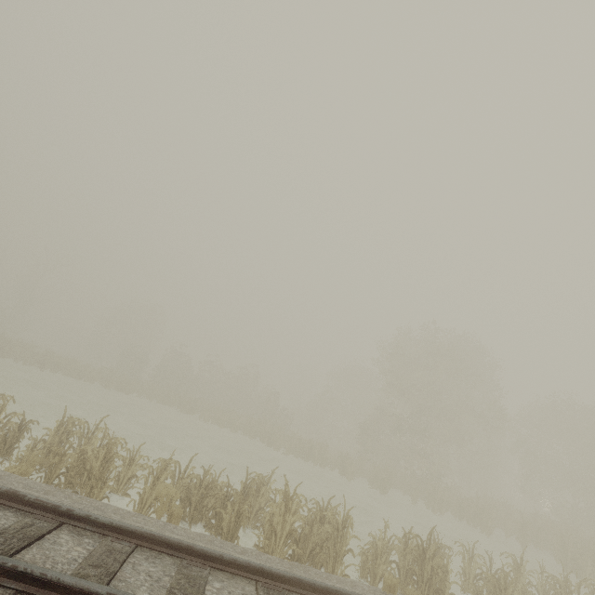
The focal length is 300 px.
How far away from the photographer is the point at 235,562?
15.8 ft

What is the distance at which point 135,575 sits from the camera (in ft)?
13.5

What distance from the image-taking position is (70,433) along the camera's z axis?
8.48 metres

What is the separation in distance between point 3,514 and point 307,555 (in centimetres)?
632

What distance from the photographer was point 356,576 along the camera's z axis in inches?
342

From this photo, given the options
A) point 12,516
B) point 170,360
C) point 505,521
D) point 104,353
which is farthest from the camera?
point 104,353

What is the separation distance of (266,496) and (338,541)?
243 cm

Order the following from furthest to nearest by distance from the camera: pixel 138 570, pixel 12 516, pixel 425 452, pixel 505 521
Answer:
pixel 425 452 > pixel 505 521 > pixel 12 516 > pixel 138 570

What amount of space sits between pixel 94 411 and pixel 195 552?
19.8 m

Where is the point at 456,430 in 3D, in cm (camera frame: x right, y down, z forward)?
(1335, 1123, 2505)

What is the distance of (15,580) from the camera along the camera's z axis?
10.8 ft

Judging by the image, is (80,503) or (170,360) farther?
(170,360)

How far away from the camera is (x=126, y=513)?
5980 mm

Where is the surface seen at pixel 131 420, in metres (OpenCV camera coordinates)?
(-11.71, 8.69, 20.98)

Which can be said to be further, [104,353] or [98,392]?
[104,353]

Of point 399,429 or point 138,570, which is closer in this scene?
point 138,570

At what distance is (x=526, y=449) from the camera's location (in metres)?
27.3

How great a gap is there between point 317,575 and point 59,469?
6438 millimetres

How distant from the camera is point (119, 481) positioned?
8.06 meters
